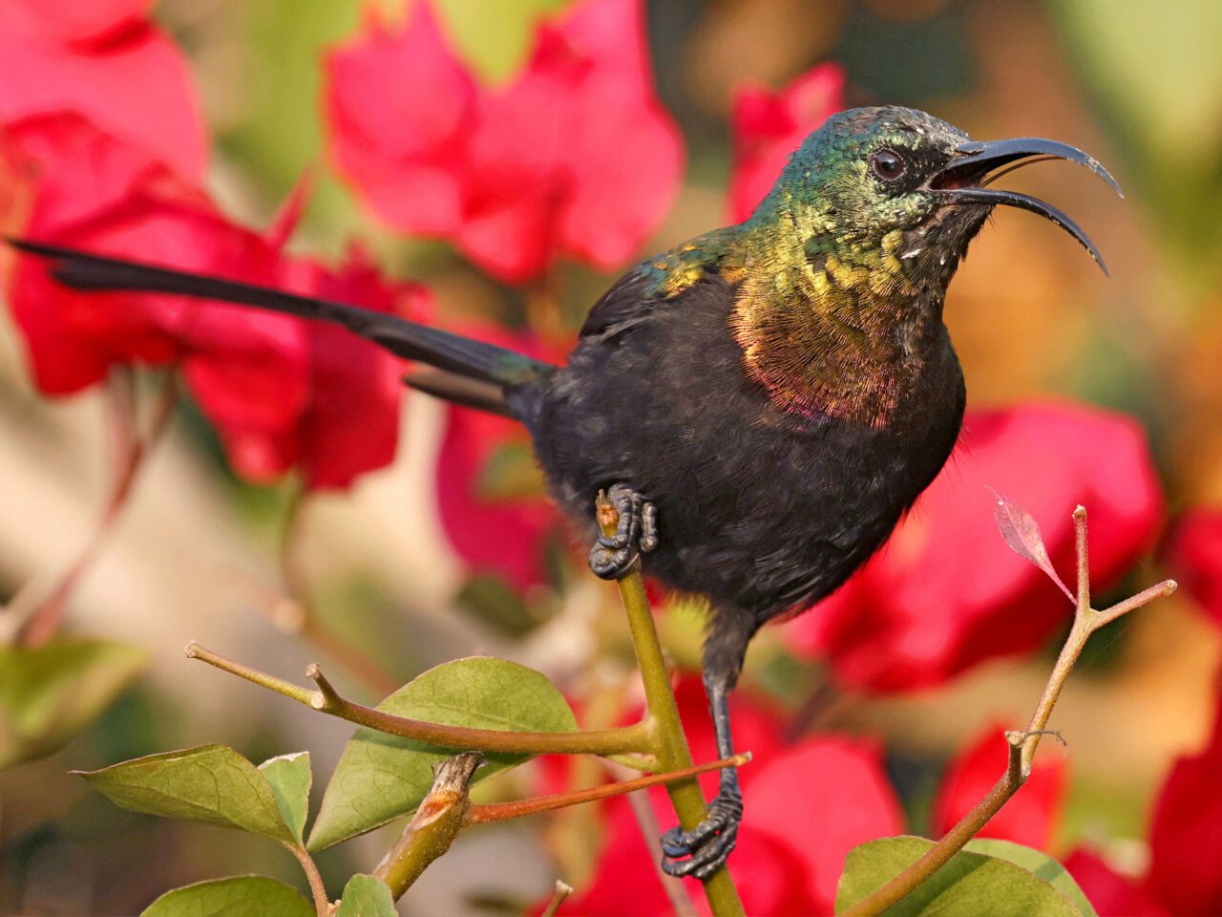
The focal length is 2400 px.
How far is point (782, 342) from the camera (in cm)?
38.9
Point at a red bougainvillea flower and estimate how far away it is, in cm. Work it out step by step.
Location: (968, 557)
Edges: (832, 673), (1140, 432)
Size in the image = √((1140 - 832)² + (673 - 432)²) = 391 px
Actual size ≈ 7.0 cm
Distance = focal length · actual size / size in the image = 2400 · 7.0 / 391 = 43.0 cm
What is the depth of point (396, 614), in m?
0.610
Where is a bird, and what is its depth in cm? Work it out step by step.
Location: (736, 380)
Edges: (60, 278), (1104, 269)
Size in the image = √((1104 - 60)² + (278 - 269)²) = 1044 px
Actual size ≈ 17.2 cm
Distance = focal length · actual size / size in the image = 2400 · 17.2 / 1044 = 39.5 cm
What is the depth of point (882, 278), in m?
0.388
